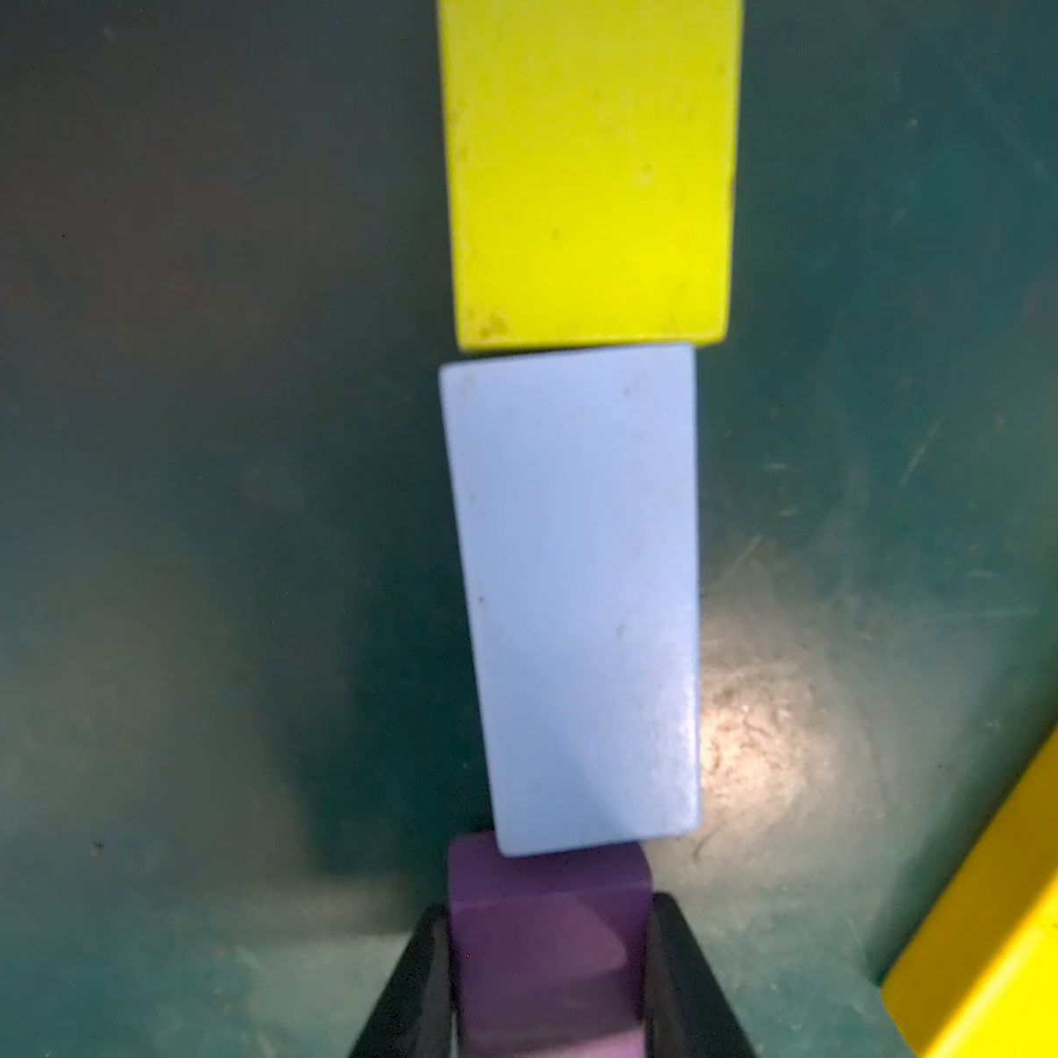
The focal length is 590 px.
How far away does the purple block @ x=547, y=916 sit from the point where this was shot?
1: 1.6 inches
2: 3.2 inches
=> 2: 3.2 inches
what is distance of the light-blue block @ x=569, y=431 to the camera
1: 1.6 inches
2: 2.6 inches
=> 2: 2.6 inches
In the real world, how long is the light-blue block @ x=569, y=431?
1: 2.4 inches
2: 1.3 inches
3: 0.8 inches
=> 1: 2.4 inches
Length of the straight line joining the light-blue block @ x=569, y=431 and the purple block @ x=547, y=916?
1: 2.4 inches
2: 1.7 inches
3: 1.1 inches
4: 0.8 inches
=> 1: 2.4 inches
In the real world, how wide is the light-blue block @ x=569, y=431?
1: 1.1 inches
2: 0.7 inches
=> 1: 1.1 inches
